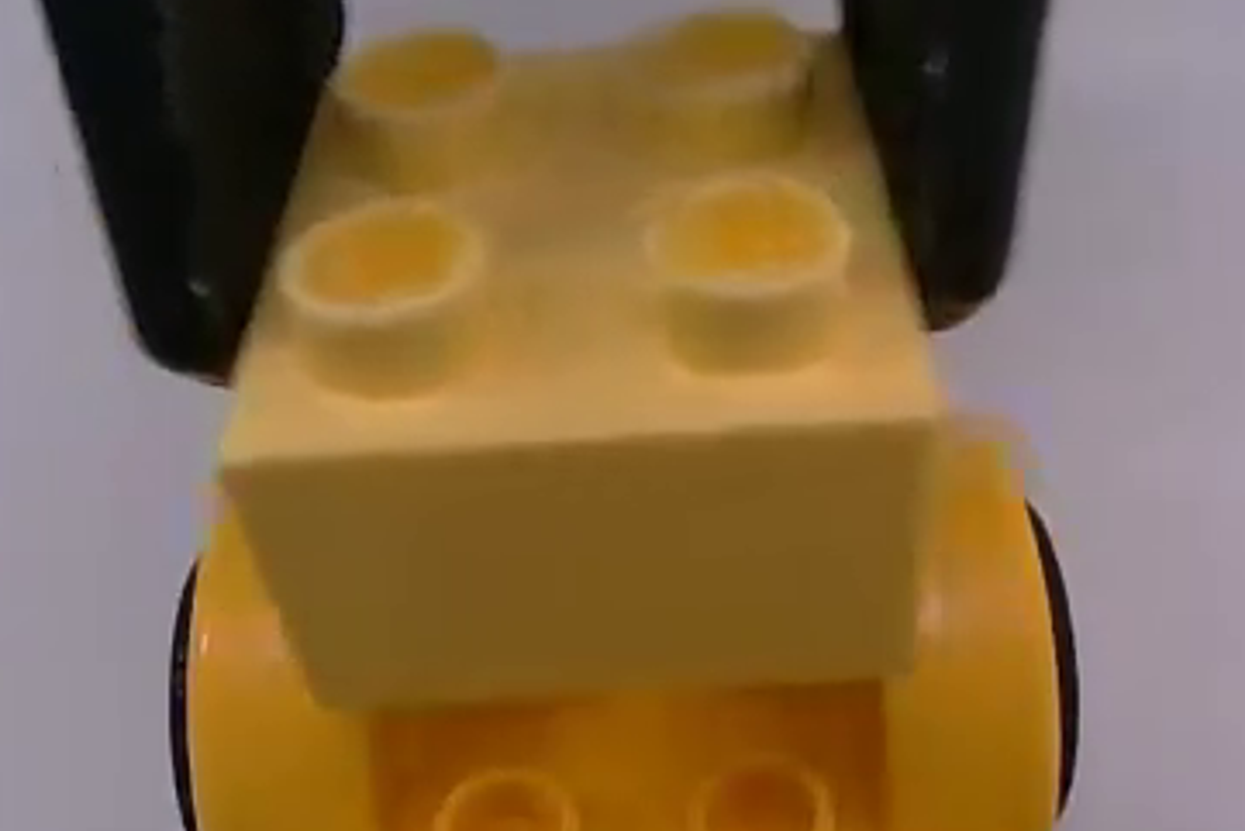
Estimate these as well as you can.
Q: To grasp the yellow block located at <584, 412>, what opening width is needed (cm)?
A: The yellow block located at <584, 412> measures 3.2 cm across.
Q: What depth would a depth sensor at the camera report for the yellow block located at <584, 412> (cm)?
A: The distance from the camera to the yellow block located at <584, 412> comes out to 6.0 cm.
